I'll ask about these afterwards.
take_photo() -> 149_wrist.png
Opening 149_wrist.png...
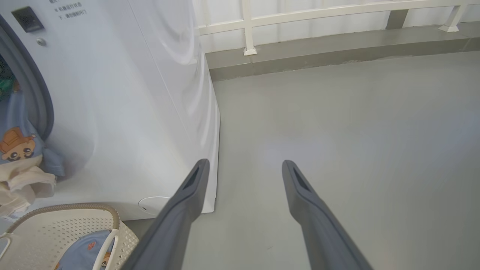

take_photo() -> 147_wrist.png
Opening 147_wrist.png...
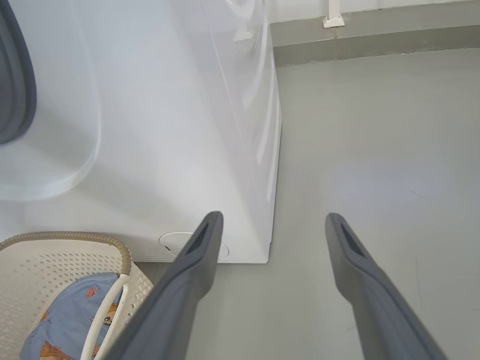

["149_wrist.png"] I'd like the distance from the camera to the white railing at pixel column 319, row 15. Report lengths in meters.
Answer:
0.865
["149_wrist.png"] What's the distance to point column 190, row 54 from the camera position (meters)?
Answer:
0.407
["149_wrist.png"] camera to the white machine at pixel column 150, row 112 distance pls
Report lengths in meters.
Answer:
0.232
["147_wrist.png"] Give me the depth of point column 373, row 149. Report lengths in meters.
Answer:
0.555
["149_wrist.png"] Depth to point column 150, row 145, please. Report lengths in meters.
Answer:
0.273
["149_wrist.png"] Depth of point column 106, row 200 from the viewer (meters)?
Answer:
0.382
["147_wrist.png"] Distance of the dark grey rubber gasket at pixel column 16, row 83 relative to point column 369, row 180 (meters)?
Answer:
0.536
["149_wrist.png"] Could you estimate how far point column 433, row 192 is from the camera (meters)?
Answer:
0.427
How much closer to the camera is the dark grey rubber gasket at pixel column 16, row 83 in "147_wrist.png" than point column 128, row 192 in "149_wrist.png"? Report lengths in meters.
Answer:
0.136
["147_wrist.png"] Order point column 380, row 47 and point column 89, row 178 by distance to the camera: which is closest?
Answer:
point column 89, row 178
